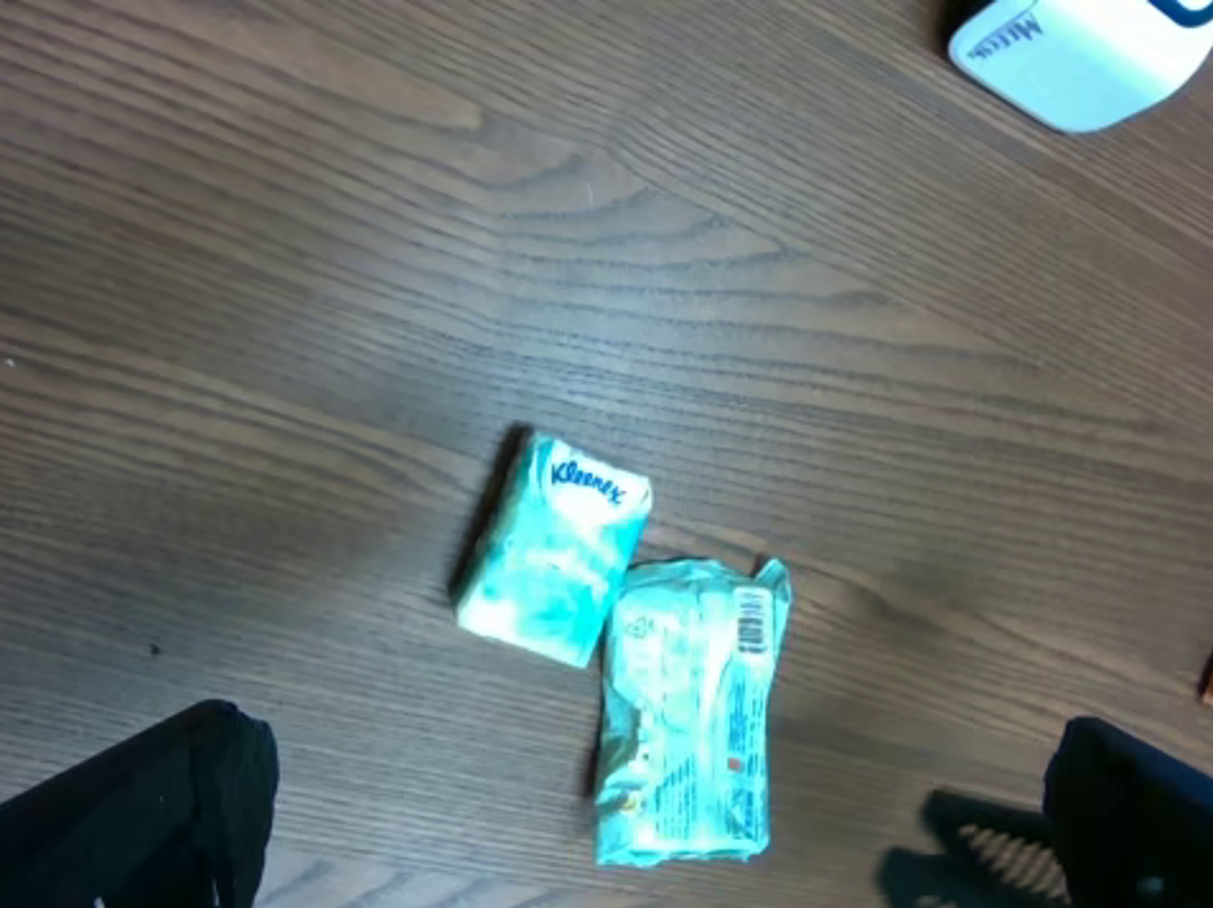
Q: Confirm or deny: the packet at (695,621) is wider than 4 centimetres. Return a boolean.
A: True
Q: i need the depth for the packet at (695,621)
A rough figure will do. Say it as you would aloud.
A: Thirty-two centimetres
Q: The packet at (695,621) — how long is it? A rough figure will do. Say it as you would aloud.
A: Twelve centimetres
